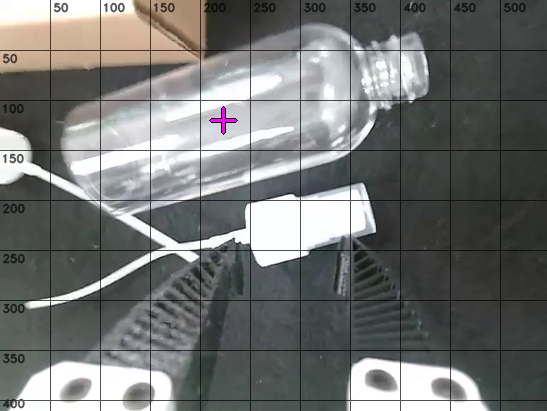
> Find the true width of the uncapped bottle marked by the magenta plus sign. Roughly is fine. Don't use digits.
four centimetres
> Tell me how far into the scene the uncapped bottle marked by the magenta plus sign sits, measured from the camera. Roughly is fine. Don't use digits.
twelve centimetres
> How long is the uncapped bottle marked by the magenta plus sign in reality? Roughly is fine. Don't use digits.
eleven centimetres
